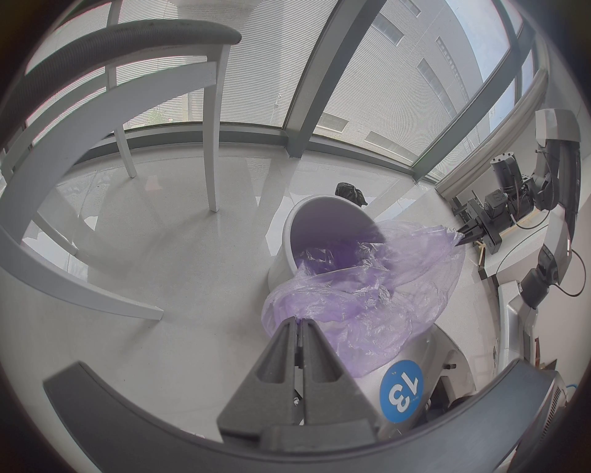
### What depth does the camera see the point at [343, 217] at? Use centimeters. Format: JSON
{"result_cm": 33.2}

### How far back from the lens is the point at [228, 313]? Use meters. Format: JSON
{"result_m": 0.339}

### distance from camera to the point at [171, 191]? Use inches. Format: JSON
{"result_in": 16.6}

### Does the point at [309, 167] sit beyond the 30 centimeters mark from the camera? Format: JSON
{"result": true}

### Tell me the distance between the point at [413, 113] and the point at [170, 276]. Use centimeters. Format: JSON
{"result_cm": 150.9}

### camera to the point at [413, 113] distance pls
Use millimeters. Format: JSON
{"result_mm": 754}

